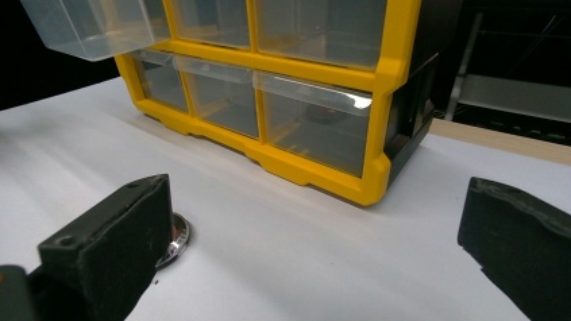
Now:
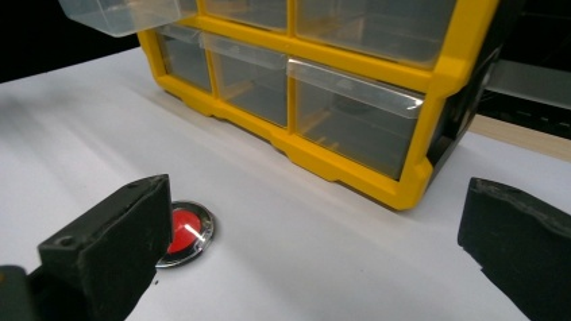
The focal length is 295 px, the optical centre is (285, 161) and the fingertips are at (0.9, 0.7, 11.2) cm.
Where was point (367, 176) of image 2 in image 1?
[335, 176]
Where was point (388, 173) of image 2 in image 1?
[353, 172]
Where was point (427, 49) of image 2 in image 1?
[371, 55]
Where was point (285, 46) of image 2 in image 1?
[250, 61]
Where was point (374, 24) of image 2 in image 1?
[330, 40]
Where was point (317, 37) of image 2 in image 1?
[278, 51]
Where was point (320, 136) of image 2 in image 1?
[291, 145]
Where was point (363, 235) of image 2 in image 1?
[333, 231]
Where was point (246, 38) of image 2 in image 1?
[215, 57]
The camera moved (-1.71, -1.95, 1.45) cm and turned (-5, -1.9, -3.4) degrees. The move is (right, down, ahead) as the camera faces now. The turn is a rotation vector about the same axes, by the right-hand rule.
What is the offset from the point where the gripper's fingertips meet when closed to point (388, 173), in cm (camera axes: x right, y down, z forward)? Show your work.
Same point in image 1: (353, 172)
Lens distortion: small
Without the rotation = (353, 172) rotated by (5, 1.9, 3.4) degrees = (363, 151)
Disparity in x = 363 − 388 = -25 px
Pixels from centre = 363 − 285 = 78 px
Depth = (focal length × move right − pixels from centre × move ahead) ÷ disparity = (295 × (-1.71) − 78 × 1.45) ÷ (-25) = (-504.45 − 113.1) ÷ (-25) = -617.55 ÷ (-25) = 24.7 cm
Right of the camera = (x − centre x) × depth ÷ focal length = (388 − 285) × 24.7 ÷ 295 = 8.6 cm
Down from the camera = (y − centre y) × depth ÷ focal length = (173 − 161) × 24.7 ÷ 295 = 1.0 cm
Offset = (right, down, depth) − fingertips = (8.6, 1.0, 24.7) − (0.9, 0.7, 11.2) = (7.7, 0.3, 13.5) cm
Would closing now pinch that exact spot? no
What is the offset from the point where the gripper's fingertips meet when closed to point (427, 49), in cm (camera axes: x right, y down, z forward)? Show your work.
Same point in image 1: (371, 55)
Lens distortion: small
Without the rotation = (371, 55) rotated by (5, 1.9, 3.4) degrees = (392, 30)
Disparity in x = 392 − 427 = -35 px
Pixels from centre = 392 − 285 = 107 px
Depth = (focal length × move right − pixels from centre × move ahead) ÷ disparity = (295 × (-1.71) − 107 × 1.45) ÷ (-35) = (-504.45 − 155.15) ÷ (-35) = -659.6 ÷ (-35) = 18.8 cm
Right of the camera ≈ 9.1 cm
Down from the camera ≈ -7.3 cm
Offset = (right, down, depth) − fingertips = (9.1, -7.3, 18.8) − (0.9, 0.7, 11.2) = (8.2, -8.0, 7.6) cm
Would closing now pinch that exact spot? no
